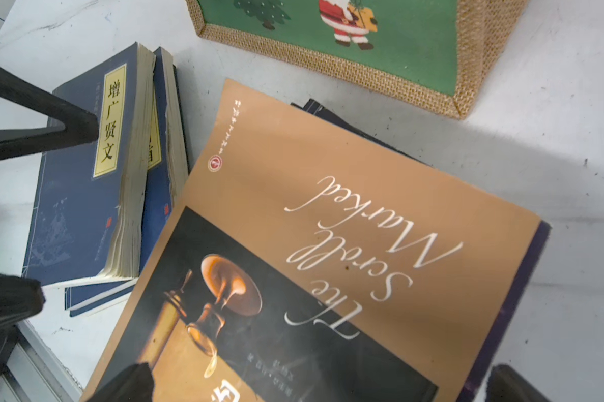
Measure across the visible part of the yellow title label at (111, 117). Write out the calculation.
Physical size ≈ 9.0 cm
Edges: (105, 174), (117, 69)
Apparent size = sqrt((117 - 105)^2 + (174 - 69)^2) = 106 px
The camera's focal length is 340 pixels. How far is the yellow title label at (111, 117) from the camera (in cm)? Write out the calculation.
Depth = focal length * physical size / apparent size = 340 * 9.0 / 106 = 28.9 cm
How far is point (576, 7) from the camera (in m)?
0.200
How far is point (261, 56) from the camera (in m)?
0.287
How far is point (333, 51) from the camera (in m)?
0.247
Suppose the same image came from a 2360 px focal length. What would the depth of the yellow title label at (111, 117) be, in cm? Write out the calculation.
Depth = focal length * physical size / apparent size = 2360 * 9.0 / 106 = 200.4 cm
